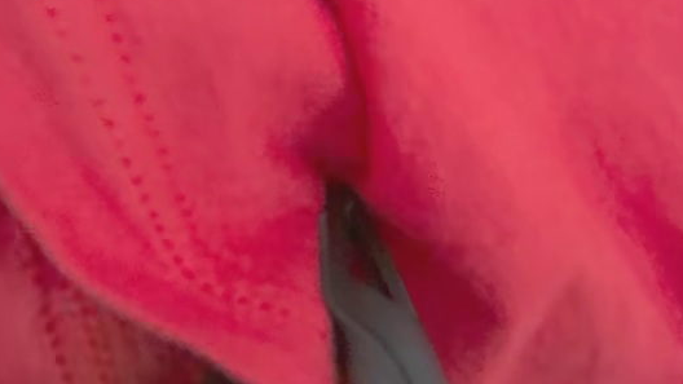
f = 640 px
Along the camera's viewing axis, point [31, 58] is 63 millimeters out.
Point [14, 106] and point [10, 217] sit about 13 millimeters from each other.
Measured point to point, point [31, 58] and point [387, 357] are 49 millimeters apart.
